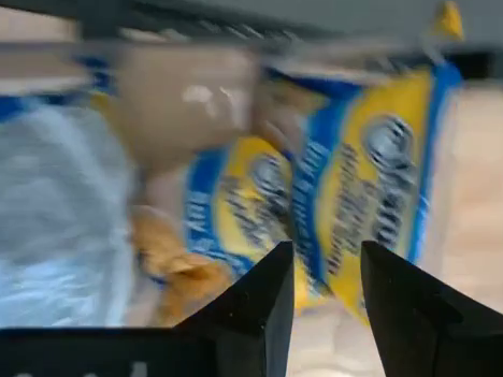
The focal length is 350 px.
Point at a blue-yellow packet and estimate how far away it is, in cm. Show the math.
Location: (361, 169)
Endpoints: (292, 189), (429, 193)
Size in the image = √((429 - 292)² + (193 - 189)²) = 137 px
Real size ≈ 6.9 cm
Distance = focal length · real size / size in the image = 350 · 6.9 / 137 = 17.6 cm
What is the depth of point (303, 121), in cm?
18.5
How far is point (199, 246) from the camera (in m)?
0.203
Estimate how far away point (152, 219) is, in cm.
20.8
